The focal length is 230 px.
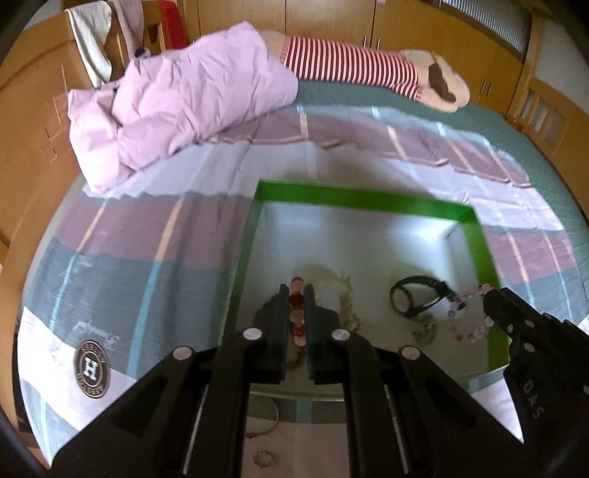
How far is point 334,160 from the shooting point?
0.379 meters

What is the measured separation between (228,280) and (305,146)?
0.284 metres

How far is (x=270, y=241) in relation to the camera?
0.279 m

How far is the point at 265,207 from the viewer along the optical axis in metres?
0.268

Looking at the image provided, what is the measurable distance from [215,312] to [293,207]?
0.497ft

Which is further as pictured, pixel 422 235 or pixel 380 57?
pixel 380 57

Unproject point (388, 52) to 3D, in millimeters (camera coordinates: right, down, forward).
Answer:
(380, -738, 638)

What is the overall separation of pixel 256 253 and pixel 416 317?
197 mm

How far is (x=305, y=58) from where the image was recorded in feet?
2.013

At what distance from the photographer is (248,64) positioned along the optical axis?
400mm

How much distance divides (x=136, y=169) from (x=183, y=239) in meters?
0.226

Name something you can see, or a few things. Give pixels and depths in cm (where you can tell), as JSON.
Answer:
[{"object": "striped plush toy", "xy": [368, 70], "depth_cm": 63.6}, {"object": "green-rimmed box", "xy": [353, 198], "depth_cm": 24.9}, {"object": "black watch", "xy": [416, 298]}, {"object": "lilac duvet", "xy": [176, 103], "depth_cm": 34.2}, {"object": "striped sheet", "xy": [147, 239], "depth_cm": 27.8}]

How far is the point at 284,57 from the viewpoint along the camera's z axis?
60.4cm

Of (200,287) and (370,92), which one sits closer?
(200,287)

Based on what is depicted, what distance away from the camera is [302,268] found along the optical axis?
261mm

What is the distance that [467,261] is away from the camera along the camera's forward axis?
23.2 centimetres

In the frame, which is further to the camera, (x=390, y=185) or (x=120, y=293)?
(x=390, y=185)

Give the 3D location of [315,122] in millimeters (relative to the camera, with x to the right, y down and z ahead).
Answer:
(45, -248, 464)
